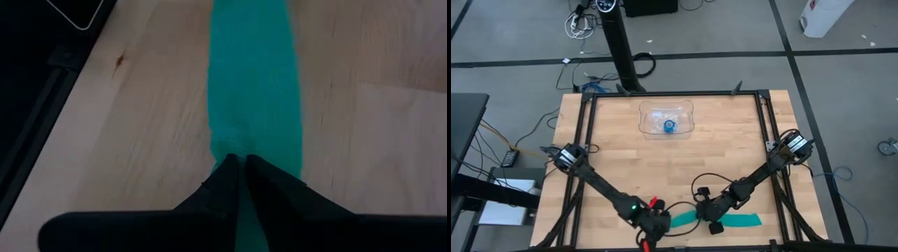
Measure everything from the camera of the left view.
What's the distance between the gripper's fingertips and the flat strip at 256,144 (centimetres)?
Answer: 1.4
